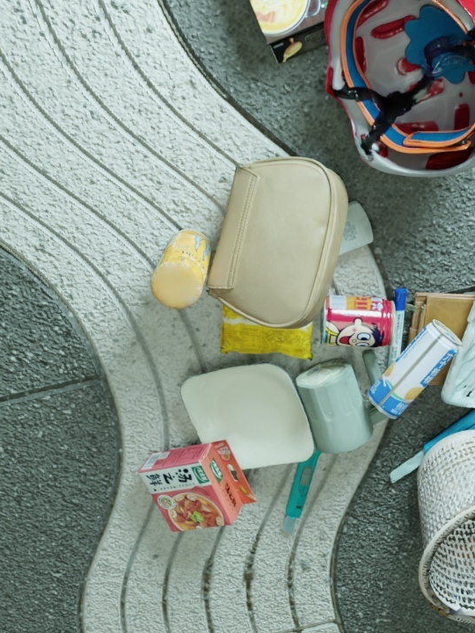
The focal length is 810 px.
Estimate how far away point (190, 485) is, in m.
1.104
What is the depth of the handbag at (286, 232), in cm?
97.4
